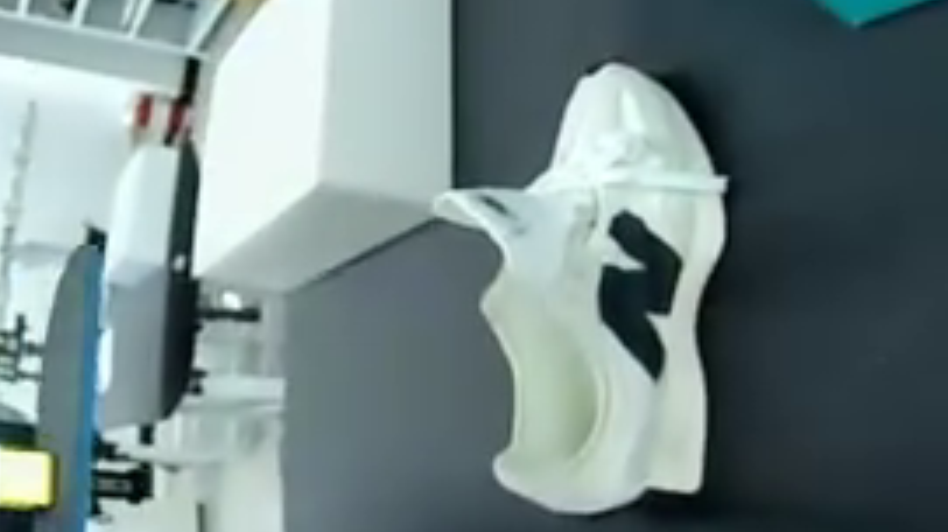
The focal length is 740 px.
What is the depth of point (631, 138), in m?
0.431
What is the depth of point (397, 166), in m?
0.656
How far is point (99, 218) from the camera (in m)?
4.581
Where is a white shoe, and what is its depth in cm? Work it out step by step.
Pixel: (610, 243)
Edges: (485, 314), (711, 265)
Size in the image = √((711 - 485)² + (314 - 265)²) = 231 px
Physical size ≈ 14.2 cm
Depth = focal length × physical size / size in the image = 740 × 14.2 / 231 = 45.5 cm
